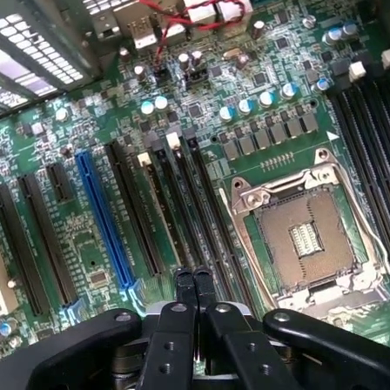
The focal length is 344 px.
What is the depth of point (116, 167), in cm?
21.4
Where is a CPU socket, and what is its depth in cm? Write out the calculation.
Position in the image: (307, 233)
Opposite edges: (285, 176), (330, 311)
Size in pixels = sqrt((330 - 285)**2 + (311 - 176)**2) = 142 px
Actual size ~ 8.6 cm
Distance from the camera = focal length * actual size / size in pixels = 344 * 8.6 / 142 = 20.8 cm
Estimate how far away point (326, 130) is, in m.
0.21
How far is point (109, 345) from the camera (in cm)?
9.4
